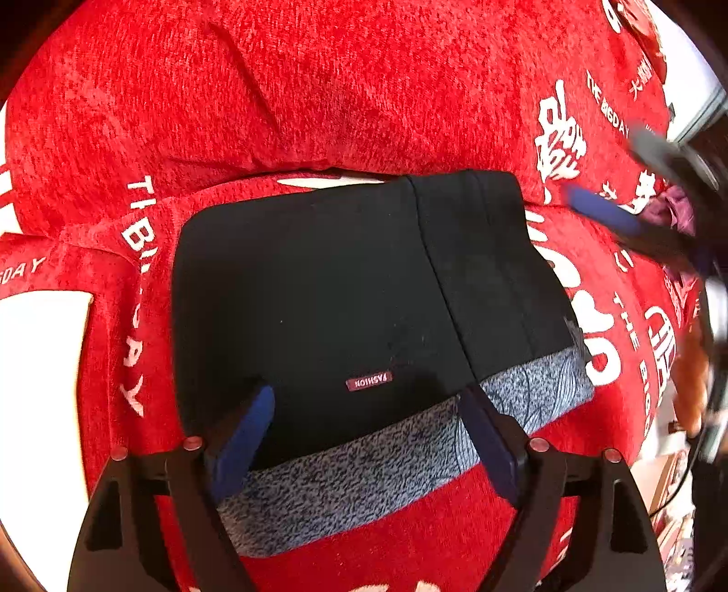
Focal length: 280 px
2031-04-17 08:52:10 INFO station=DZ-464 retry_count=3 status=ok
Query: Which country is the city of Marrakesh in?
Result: Morocco
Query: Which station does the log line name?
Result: DZ-464
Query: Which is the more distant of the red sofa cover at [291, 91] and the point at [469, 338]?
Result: the red sofa cover at [291, 91]
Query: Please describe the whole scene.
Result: A black garment with a grey speckled band and a small maroon label is folded on a plush red fabric surface with white writing on it. Two dark gripper fingers with blue pads reach in from the bottom of the view. Another blurry gripper is visible at the right edge.
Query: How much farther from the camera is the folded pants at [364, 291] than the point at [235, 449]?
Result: 2.9in
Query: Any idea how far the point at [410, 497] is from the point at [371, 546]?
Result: 3.0in
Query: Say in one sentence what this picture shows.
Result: A folded black garment with a speckled grey band lies on red fabric printed with white lettering, with gripper jaws in front of it.
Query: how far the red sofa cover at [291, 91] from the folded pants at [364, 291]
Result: 7.3in
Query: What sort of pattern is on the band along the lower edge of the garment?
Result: Speckled grey and black
